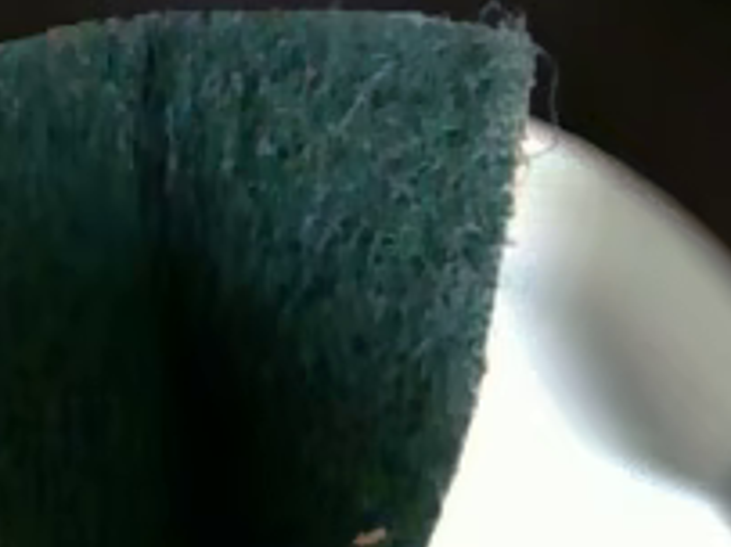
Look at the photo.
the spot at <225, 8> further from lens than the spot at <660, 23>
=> No
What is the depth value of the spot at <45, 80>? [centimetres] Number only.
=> 7.5
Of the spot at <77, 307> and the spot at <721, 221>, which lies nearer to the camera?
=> spot at <77, 307>
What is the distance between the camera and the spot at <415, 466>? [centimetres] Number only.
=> 7.6
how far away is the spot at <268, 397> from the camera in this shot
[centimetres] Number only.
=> 7.3
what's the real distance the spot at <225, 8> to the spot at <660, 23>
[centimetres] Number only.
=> 8.2
